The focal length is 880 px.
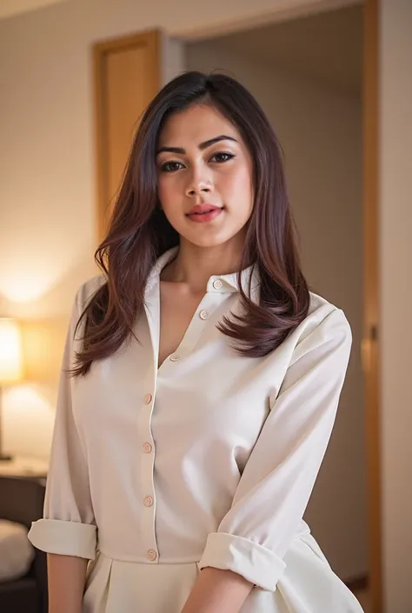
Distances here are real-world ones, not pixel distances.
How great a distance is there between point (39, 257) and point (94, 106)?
740mm

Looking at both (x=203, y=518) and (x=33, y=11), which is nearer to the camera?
(x=203, y=518)

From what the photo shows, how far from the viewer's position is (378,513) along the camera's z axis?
119 inches

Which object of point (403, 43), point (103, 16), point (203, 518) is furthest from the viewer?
point (103, 16)

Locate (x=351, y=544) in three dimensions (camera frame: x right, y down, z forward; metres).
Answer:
(0.72, 1.19, 4.38)

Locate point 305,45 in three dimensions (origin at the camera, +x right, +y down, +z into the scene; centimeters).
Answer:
(45, -118, 399)

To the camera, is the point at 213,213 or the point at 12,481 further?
the point at 12,481

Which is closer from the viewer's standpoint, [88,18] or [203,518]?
[203,518]

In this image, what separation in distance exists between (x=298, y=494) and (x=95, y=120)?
261cm

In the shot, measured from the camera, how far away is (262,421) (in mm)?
1479

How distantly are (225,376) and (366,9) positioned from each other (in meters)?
1.89

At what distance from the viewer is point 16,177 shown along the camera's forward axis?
4.10 m

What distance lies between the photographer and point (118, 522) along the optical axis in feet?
4.98

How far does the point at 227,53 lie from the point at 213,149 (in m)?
2.56

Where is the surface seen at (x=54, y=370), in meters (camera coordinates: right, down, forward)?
(-0.68, 0.29, 3.92)

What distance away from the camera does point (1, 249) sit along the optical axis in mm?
4176

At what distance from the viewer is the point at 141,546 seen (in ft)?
4.90

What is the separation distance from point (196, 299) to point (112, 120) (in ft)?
7.28

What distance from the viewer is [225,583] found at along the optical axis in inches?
55.0

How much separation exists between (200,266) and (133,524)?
0.49 meters

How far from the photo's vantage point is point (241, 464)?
4.88ft

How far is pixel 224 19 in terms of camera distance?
3.33 m

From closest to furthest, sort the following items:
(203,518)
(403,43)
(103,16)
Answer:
1. (203,518)
2. (403,43)
3. (103,16)
